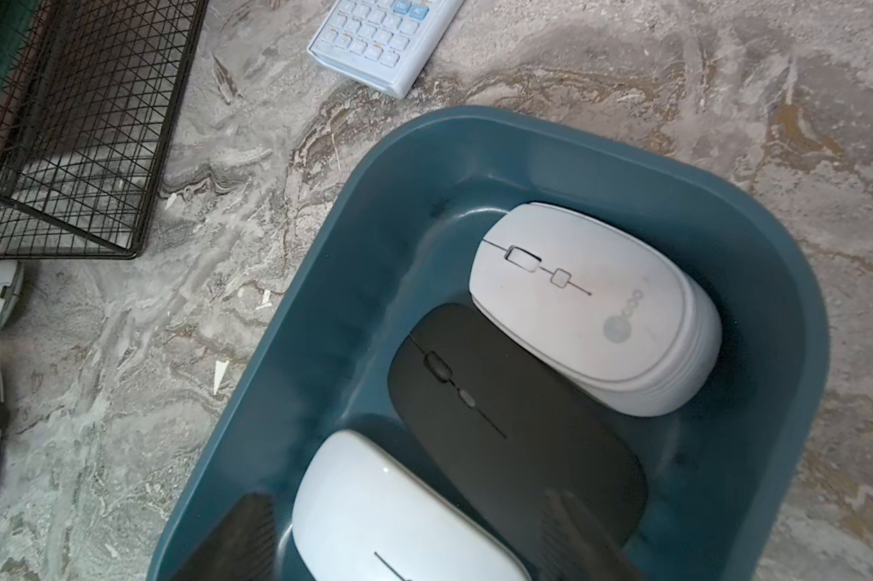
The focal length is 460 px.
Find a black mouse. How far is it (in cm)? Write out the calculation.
Location: (507, 426)
Edge pixels: (458, 488), (573, 385)
Size in the image = √((573 − 458)² + (488 − 385)²) = 154 px
True size ≈ 6.0 cm
Distance from the camera = focal length × true size / size in the image = 460 × 6.0 / 154 = 17.9 cm
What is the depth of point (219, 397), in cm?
27.1
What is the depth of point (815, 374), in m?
0.12
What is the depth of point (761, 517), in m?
0.12
